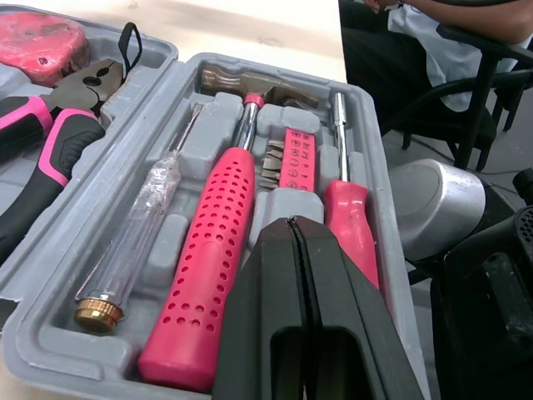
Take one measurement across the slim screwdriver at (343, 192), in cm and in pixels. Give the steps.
Actual span: about 1.9 cm
Edge pixels: (324, 195), (366, 189)
Span in the image = sqrt((366 - 324)^2 + (195 - 189)^2) = 42 px
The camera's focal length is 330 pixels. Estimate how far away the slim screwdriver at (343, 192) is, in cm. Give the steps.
Depth = focal length * actual span / span in the image = 330 * 1.9 / 42 = 14.9 cm
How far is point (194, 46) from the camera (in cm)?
25.1
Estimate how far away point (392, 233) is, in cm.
13.5
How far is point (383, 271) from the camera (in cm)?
12.1
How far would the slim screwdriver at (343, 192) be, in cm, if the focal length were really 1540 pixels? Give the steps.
Depth = focal length * actual span / span in the image = 1540 * 1.9 / 42 = 69.7 cm
